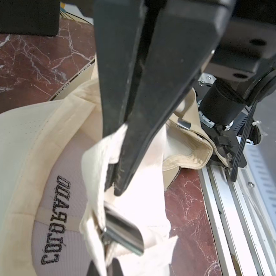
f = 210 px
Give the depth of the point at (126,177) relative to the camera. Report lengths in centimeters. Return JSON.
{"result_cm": 9.9}

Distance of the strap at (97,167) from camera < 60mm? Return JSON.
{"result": false}

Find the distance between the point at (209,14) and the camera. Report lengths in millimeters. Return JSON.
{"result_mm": 73}

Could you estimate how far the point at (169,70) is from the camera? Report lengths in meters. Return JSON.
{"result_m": 0.080}

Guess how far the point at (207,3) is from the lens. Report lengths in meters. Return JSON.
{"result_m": 0.074}

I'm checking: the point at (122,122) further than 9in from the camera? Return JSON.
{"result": false}

